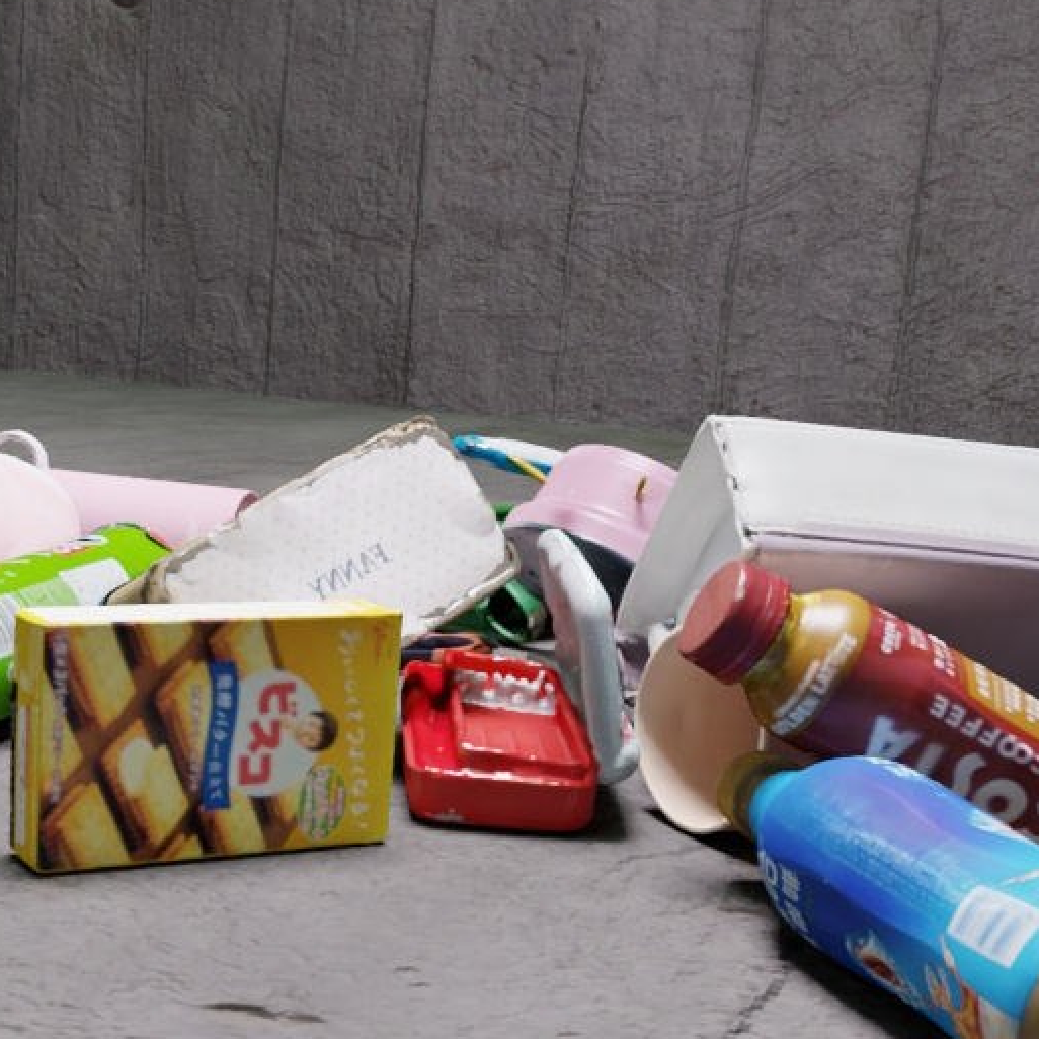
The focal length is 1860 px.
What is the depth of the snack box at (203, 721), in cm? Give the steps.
Opposite edges: (12, 738), (395, 738)
Actual size ≈ 13.5 cm
Apparent size = 395 - 12 = 383 px
Distance = focal length * actual size / apparent size = 1860 * 13.5 / 383 = 65.6 cm
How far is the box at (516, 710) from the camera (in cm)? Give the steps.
Opposite edges: (544, 528), (544, 833)
Actual size ≈ 13.0 cm
Apparent size = 833 - 528 = 305 px
Distance = focal length * actual size / apparent size = 1860 * 13.0 / 305 = 79.3 cm
